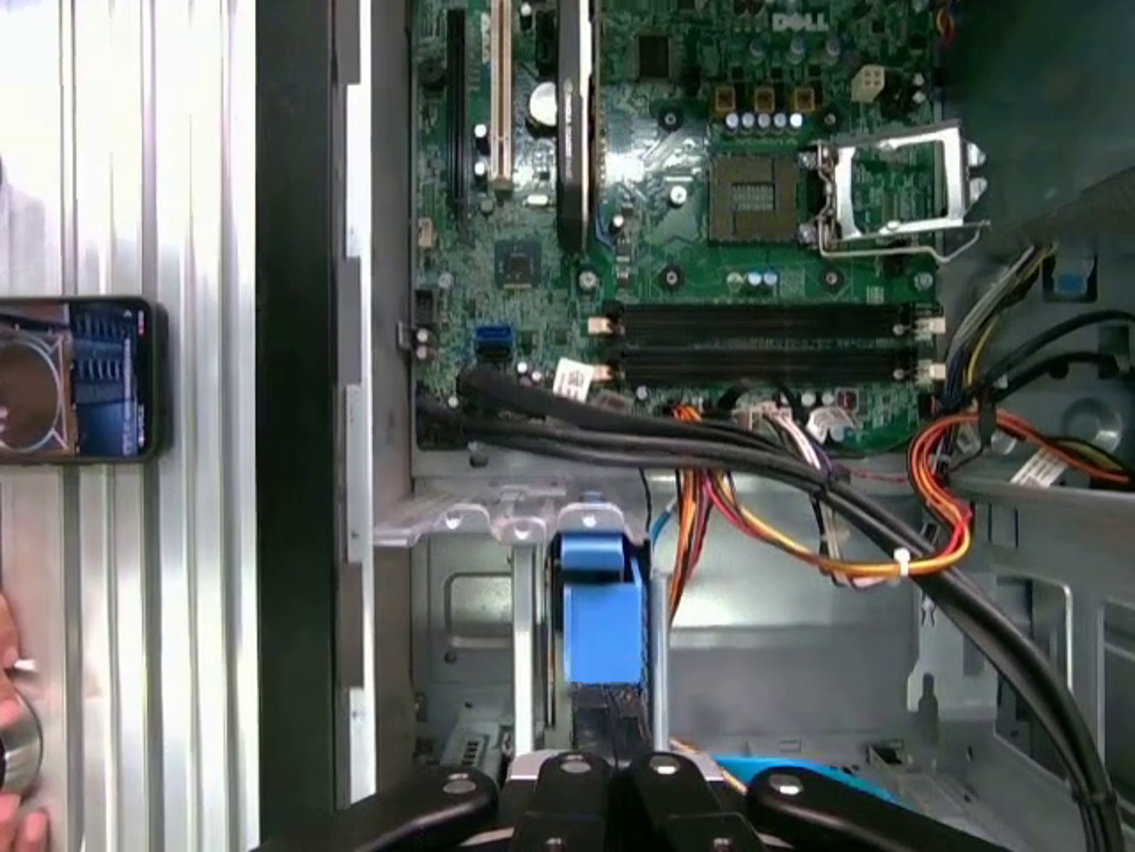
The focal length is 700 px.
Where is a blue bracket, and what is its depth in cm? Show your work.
Pixel: (605, 590)
Endpoints: (564, 608), (646, 608)
Apparent size = 646 − 564 = 82 px
True size ≈ 2.2 cm
Depth = focal length × true size ÷ apparent size = 700 × 2.2 ÷ 82 = 18.8 cm
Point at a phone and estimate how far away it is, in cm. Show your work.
Pixel: (80, 355)
Endpoints: (84, 297), (84, 462)
Apparent size = 462 − 297 = 165 px
True size ≈ 7.9 cm
Depth = focal length × true size ÷ apparent size = 700 × 7.9 ÷ 165 = 33.5 cm
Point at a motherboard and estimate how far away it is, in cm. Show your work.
Pixel: (699, 203)
Endpoints: (414, 217), (971, 226)
Apparent size = √((971 − 414)² + (226 − 217)²) = 557 px
True size ≈ 24.7 cm
Depth = focal length × true size ÷ apparent size = 700 × 24.7 ÷ 557 = 31.0 cm
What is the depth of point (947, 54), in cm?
32.7
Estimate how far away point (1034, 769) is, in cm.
26.0
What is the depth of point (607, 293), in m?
0.326
